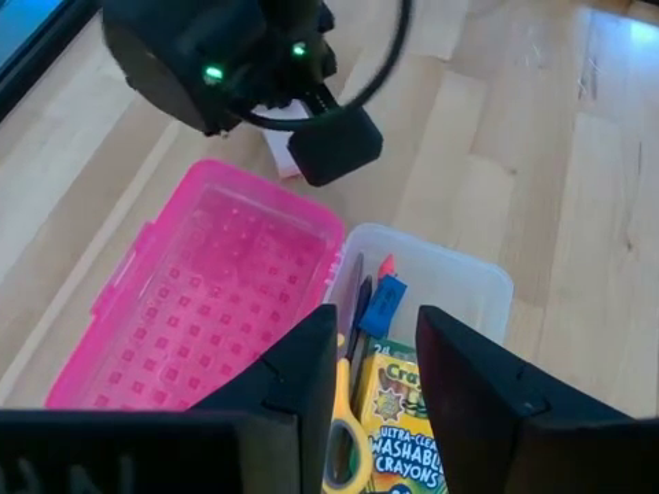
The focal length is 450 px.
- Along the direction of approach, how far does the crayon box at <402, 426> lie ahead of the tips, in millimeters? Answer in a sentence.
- The axial distance from the jaws to the crayon box at <402, 426> is 134 mm.
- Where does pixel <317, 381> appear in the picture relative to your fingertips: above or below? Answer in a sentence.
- In the picture, pixel <317, 381> is below the fingertips.
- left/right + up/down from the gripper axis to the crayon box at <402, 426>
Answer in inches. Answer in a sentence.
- In the end effector's frame, pointing the fingers straight at the crayon box at <402, 426> calls for a shift of 1.2 in to the right and 5.8 in down.
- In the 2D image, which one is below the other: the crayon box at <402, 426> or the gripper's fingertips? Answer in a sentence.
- In the 2D image, the crayon box at <402, 426> is below the gripper's fingertips.
